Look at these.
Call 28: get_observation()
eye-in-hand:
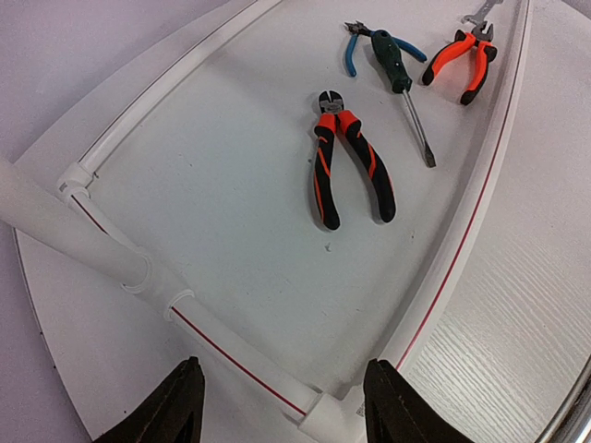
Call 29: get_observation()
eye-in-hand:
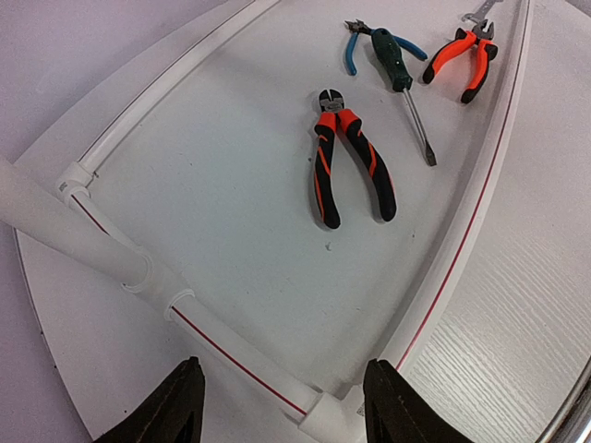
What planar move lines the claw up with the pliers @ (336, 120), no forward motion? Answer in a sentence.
For a straight-on approach to the pliers @ (336, 120), shift the end effector 4.9cm to the right and 4.6cm up.
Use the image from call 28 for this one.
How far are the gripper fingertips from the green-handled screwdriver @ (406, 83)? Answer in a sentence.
From the end effector fingertips to the green-handled screwdriver @ (406, 83) it is 32.4cm.
